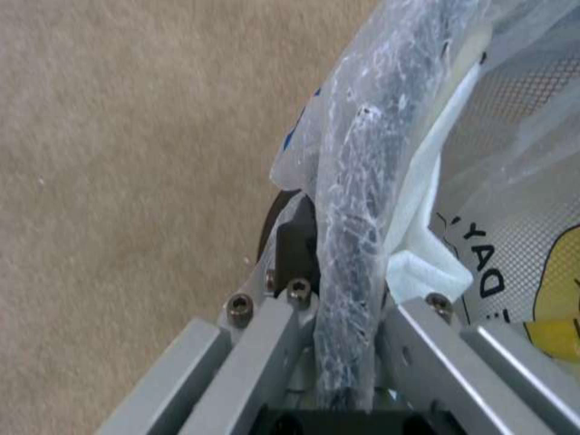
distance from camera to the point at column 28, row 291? 322 millimetres
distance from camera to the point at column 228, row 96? 417 millimetres
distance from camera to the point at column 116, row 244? 349 millimetres
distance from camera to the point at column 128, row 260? 348 millimetres
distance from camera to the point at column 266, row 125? 417 millimetres
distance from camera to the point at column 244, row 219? 382 millimetres
